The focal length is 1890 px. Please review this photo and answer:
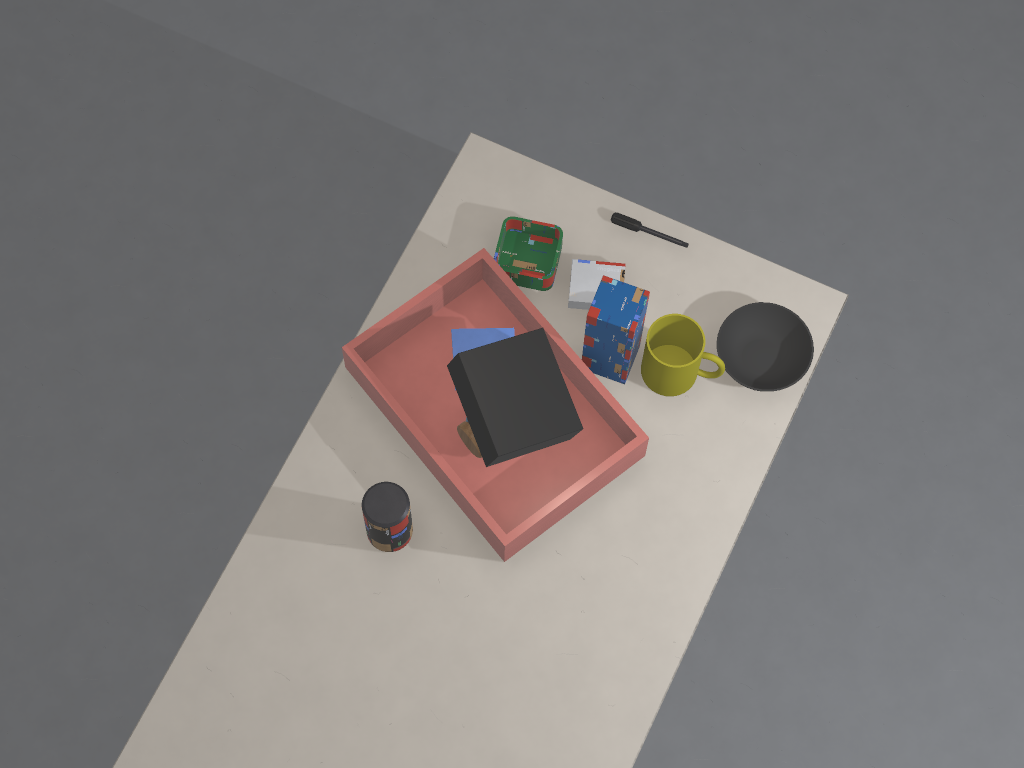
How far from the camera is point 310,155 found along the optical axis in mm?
3704

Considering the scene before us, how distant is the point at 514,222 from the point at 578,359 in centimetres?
26.3

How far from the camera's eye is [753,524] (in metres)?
3.43

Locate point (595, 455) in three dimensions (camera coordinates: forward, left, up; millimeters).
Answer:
(2738, -121, -104)

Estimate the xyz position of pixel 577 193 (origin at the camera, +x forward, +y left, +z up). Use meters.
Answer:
(2.903, -0.101, 0.293)

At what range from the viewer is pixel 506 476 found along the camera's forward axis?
8.937ft

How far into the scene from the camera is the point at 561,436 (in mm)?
2644

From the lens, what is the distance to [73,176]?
3681 millimetres

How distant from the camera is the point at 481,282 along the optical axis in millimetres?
2841

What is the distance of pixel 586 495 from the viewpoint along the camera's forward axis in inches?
106.01

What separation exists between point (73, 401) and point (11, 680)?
529 millimetres

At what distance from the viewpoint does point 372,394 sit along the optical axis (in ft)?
8.99

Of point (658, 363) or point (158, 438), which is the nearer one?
point (658, 363)

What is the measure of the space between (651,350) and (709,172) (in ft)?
3.25

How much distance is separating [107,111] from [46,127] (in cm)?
12.3

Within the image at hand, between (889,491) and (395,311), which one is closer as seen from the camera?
(395,311)

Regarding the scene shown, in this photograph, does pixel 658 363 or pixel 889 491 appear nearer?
pixel 658 363
